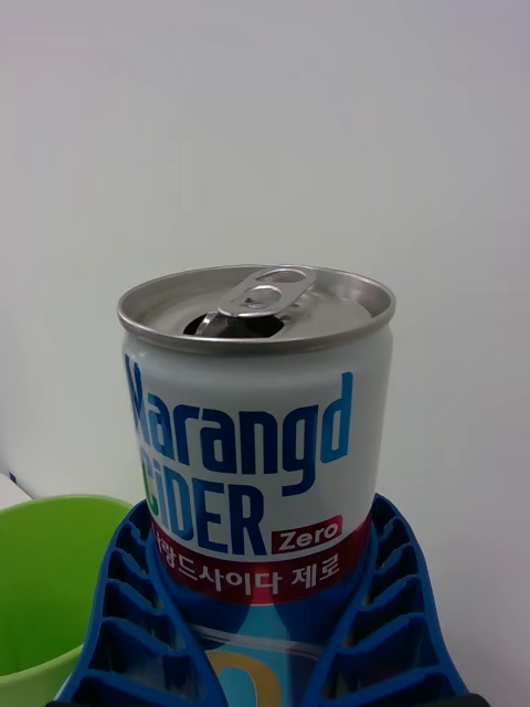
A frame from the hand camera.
depth difference (the spot at (178,232) farther than the spot at (457,626)) (centimeters) = 10.9
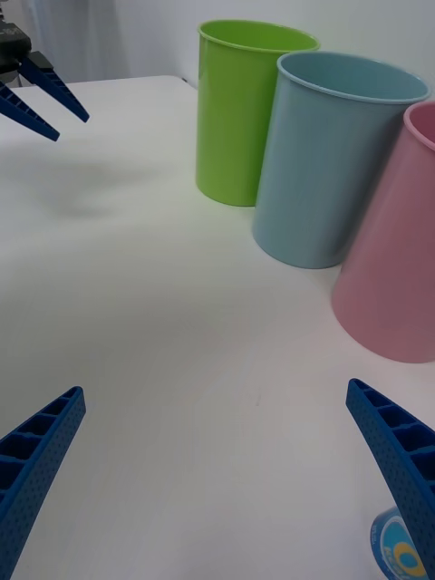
depth difference (the spot at (214,487) farther than the can @ (395,550)) (centimeters) = 5.2
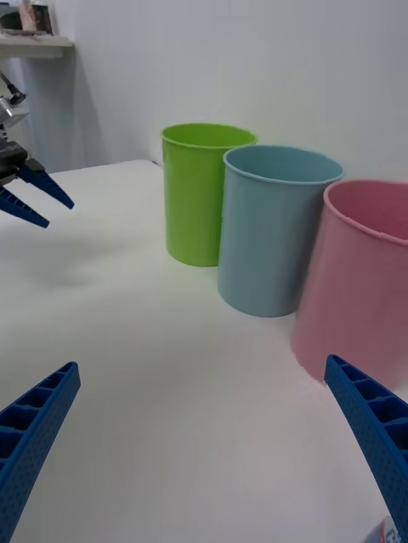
depth difference (the green bin @ (205,195) farther than the spot at (379,500)) (centimeters) = 22.2
